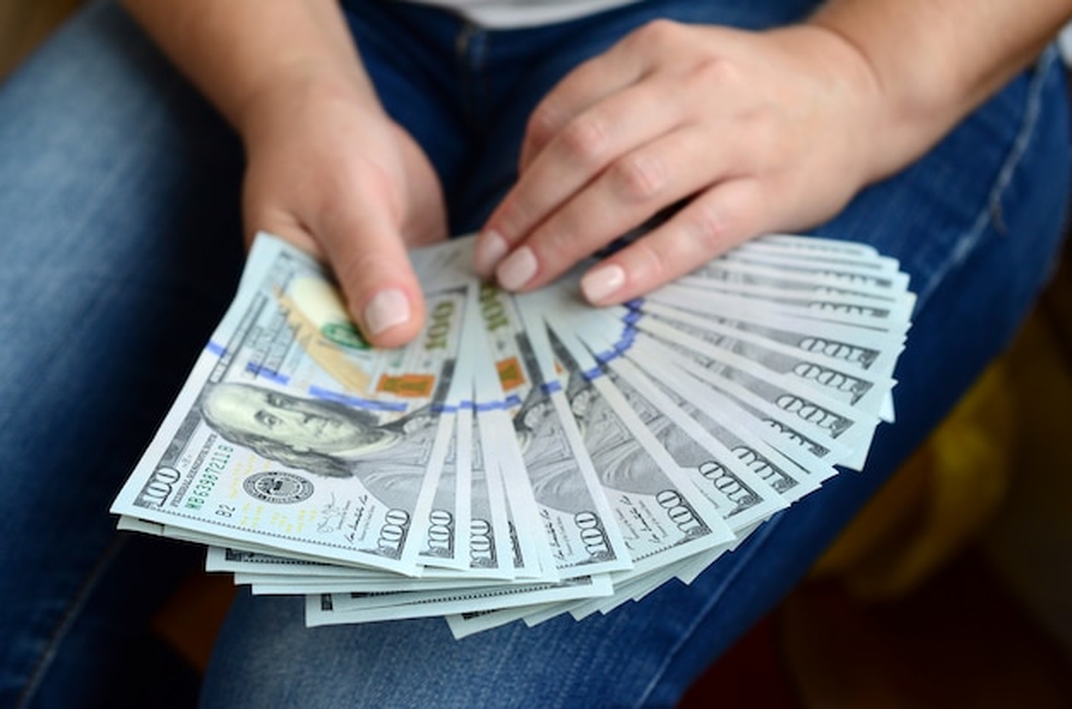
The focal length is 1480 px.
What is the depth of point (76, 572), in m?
0.410
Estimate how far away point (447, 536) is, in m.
0.324
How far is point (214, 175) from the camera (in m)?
0.460
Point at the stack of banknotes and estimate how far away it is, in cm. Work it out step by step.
Pixel: (516, 434)
Endpoints: (119, 495), (893, 365)
Size in pixels = √((893 − 119)² + (495 − 365)²) = 785 px
True size ≈ 18.5 cm
Depth = focal length × true size / size in pixels = 1480 × 18.5 / 785 = 34.9 cm
